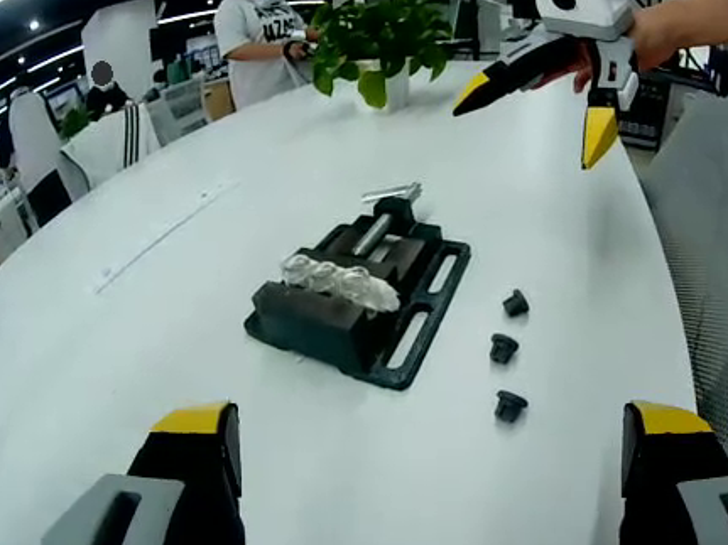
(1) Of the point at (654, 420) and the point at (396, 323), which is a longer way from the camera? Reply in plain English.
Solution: Between the point at (654, 420) and the point at (396, 323), the one lying at greater depth is the point at (396, 323).
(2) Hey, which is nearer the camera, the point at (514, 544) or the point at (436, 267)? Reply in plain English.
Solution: Looking at the point at (514, 544) and the point at (436, 267), the camera sits closer to the point at (514, 544).
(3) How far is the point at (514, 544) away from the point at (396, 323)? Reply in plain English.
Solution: As the crow flies, the point at (514, 544) to the point at (396, 323) is 160 millimeters.
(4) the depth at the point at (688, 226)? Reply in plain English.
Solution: The scene depth at the point at (688, 226) is 238 millimeters.
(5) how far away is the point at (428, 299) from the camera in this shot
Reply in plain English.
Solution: The point at (428, 299) lies at roughly 260 millimeters from the camera.
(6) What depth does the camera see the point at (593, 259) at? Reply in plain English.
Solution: The point at (593, 259) sits 276 millimeters from the camera.
